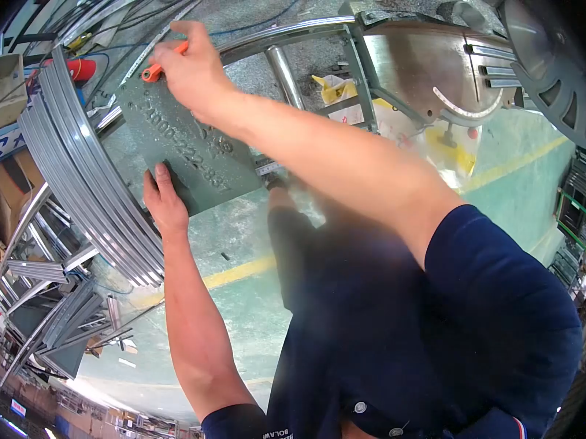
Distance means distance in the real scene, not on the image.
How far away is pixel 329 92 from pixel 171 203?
339 mm

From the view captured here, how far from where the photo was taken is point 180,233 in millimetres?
344

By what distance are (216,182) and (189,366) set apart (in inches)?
11.36

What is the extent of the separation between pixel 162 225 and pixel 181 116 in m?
0.180

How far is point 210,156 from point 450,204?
1.106 ft

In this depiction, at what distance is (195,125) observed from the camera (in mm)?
300

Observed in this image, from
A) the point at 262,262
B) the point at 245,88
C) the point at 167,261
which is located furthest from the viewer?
the point at 262,262

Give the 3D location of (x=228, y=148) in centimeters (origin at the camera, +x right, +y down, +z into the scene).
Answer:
(-10.0, -11.2, 33.1)

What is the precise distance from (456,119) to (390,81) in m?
0.222

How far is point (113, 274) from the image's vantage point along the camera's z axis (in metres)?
1.306

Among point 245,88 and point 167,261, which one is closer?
point 167,261

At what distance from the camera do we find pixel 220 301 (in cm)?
157.0

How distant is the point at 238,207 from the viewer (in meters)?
1.259

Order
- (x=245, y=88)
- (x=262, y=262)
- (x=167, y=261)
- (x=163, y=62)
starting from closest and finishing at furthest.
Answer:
1. (x=163, y=62)
2. (x=167, y=261)
3. (x=245, y=88)
4. (x=262, y=262)

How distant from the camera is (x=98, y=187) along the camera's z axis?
33.0cm

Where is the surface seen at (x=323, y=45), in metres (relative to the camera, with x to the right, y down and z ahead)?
(0.062, -0.331, 0.330)

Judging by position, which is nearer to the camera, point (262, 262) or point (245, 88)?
point (245, 88)

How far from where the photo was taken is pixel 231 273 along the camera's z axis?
1456mm

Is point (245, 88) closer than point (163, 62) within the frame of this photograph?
No

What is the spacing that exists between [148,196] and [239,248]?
1.086 meters

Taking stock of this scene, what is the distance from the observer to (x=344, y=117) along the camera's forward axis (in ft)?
3.180

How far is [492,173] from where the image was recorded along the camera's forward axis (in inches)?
57.14

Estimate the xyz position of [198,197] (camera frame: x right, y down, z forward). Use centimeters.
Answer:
(-15.9, -3.9, 35.7)
